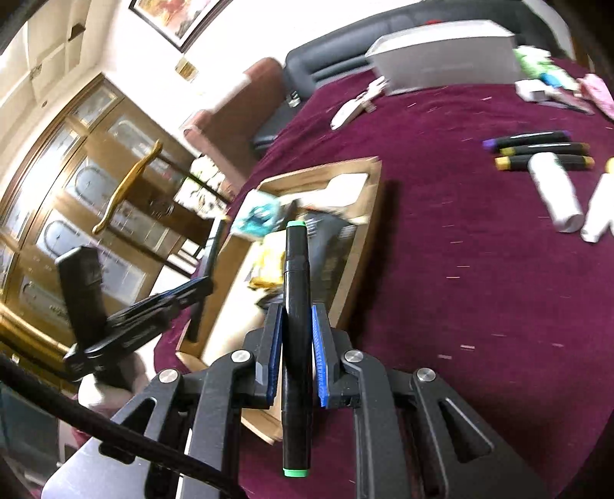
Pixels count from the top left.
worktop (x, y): (461,288)
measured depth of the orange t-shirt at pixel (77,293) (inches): No orange t-shirt visible.
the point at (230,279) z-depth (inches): 12.8
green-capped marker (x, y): (296,307)
